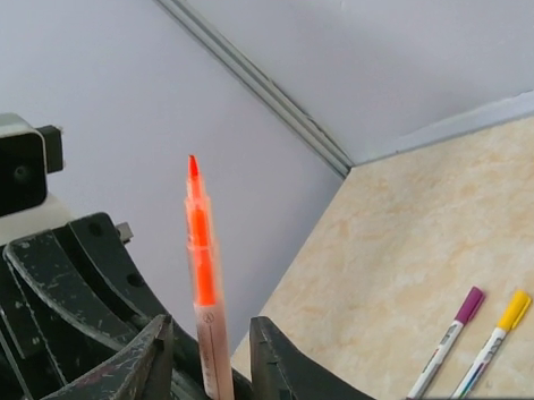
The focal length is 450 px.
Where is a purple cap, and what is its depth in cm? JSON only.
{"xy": [469, 306], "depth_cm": 44.5}
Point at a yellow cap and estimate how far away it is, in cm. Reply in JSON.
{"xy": [520, 303], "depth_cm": 40.1}
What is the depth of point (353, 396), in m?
0.085
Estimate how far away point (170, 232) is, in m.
0.839
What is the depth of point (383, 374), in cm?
49.2
